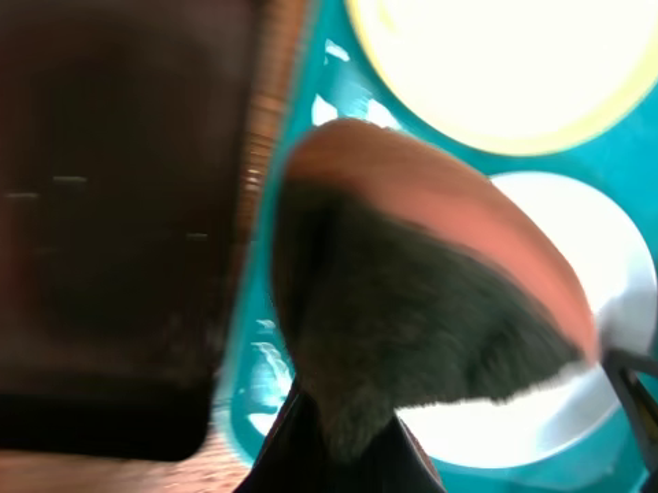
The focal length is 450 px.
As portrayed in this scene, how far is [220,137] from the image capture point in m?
0.243

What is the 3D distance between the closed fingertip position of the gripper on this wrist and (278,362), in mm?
182

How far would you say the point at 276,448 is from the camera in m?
0.065

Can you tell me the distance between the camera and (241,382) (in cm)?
26.8

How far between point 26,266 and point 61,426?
98 mm

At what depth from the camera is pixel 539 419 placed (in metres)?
0.298

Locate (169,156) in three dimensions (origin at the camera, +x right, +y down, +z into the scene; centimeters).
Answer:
(-8.6, -4.8, 24.2)

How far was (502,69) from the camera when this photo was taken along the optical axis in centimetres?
24.8

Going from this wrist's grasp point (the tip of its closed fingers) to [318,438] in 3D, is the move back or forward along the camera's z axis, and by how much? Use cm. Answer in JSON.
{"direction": "back", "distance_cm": 2.7}

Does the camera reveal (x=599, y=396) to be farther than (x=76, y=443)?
Yes

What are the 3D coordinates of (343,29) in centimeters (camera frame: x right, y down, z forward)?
(0.8, -11.6, 23.7)

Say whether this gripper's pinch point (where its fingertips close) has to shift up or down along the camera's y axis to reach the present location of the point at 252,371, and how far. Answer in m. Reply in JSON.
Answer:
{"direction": "down", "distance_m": 0.042}

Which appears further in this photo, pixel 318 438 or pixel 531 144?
pixel 531 144

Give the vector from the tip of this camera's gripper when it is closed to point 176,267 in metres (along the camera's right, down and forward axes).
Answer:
(-0.088, -0.022, 0.160)

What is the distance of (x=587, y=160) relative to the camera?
26.5cm

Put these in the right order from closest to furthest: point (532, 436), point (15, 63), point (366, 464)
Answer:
1. point (366, 464)
2. point (15, 63)
3. point (532, 436)

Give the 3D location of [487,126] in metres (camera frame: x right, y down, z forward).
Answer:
(0.091, -0.069, 0.252)

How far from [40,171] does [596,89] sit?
313 mm

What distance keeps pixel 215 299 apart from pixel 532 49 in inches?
9.07

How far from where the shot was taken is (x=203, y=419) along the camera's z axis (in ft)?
0.899

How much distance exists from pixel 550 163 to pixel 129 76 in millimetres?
242

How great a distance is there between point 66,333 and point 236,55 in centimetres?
18.3

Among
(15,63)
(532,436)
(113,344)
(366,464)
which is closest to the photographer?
(366,464)

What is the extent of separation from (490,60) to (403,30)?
5.2 centimetres

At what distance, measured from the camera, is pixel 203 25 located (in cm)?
23.1

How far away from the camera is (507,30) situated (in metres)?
0.245
